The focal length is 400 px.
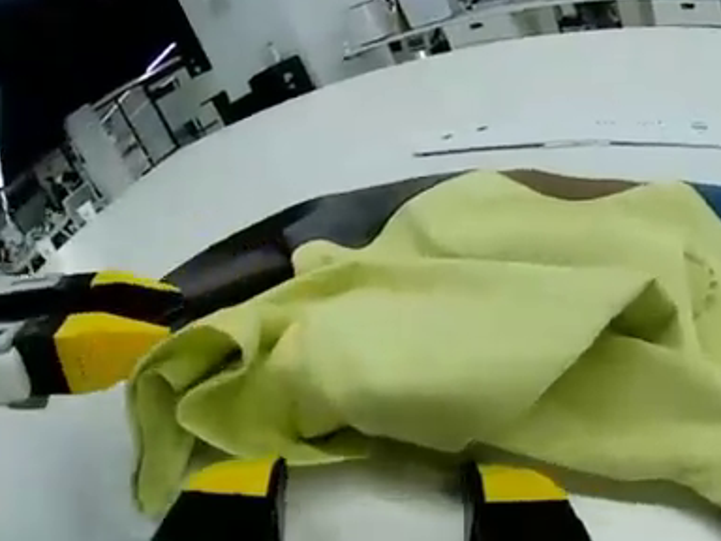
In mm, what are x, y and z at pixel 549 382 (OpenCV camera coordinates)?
(50, 29, 94)

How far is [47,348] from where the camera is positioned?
0.364 feet

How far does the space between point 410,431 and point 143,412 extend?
102mm

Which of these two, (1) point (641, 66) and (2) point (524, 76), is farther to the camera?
(2) point (524, 76)

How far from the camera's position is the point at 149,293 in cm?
16.9

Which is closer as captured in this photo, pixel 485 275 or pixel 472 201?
pixel 485 275

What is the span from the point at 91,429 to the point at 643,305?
32.9cm

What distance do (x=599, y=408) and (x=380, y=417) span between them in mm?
67

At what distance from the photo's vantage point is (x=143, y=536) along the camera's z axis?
13.8 centimetres

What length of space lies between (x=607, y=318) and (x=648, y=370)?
2.5 centimetres

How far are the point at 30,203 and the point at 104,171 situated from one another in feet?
4.290

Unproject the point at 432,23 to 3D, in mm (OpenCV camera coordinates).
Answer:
(404, -1406, 1909)

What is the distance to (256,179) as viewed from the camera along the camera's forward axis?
529 mm

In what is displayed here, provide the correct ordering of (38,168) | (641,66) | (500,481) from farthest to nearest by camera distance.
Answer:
(38,168), (641,66), (500,481)

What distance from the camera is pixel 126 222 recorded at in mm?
792

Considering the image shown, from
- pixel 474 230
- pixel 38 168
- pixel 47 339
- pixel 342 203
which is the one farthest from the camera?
pixel 38 168

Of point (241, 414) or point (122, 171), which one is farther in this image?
point (122, 171)

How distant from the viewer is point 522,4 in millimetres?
1608

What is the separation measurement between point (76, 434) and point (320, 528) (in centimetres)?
23.1

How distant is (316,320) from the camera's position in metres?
0.140

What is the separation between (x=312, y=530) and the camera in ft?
0.395

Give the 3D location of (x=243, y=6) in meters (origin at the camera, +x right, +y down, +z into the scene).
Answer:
(-0.854, -1.914, 2.314)

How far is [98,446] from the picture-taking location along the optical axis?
8.09 inches
